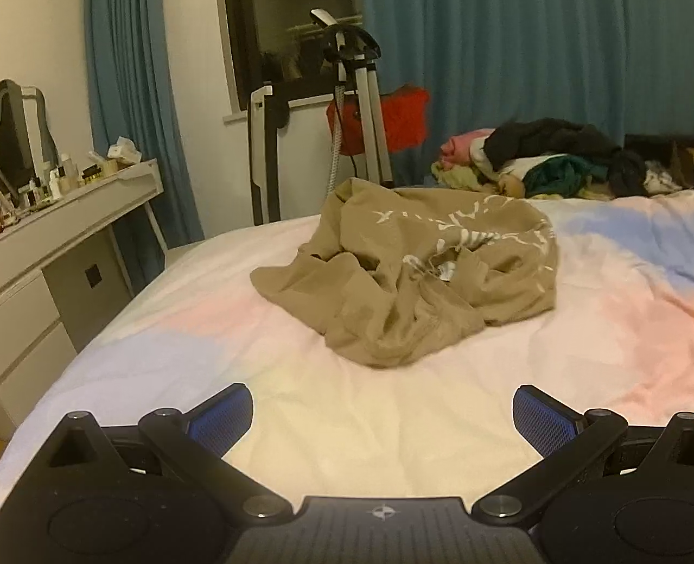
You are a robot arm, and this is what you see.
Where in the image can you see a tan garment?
(424, 271)
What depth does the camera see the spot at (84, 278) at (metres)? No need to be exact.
1.68 meters.
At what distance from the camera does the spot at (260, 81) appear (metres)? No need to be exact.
1.79 meters.
